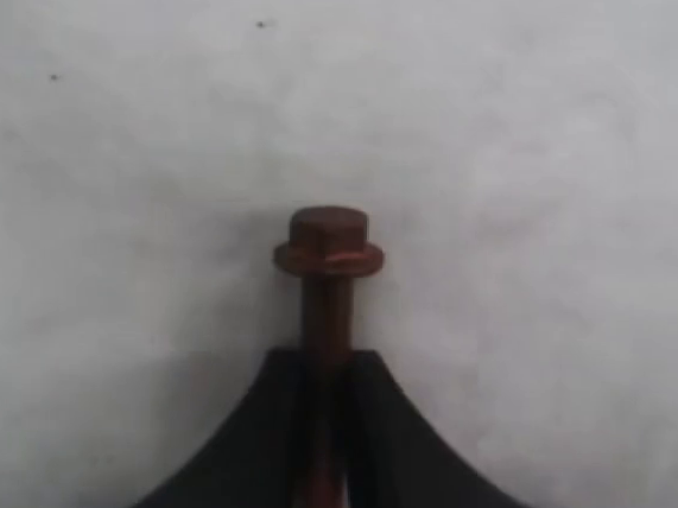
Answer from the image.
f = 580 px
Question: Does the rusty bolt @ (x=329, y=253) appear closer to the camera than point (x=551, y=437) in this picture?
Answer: Yep.

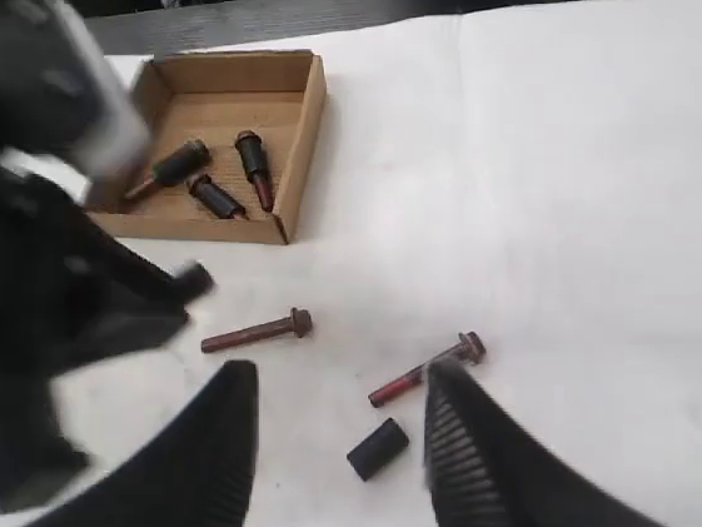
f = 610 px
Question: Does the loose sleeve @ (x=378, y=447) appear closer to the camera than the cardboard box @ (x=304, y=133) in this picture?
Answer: Yep.

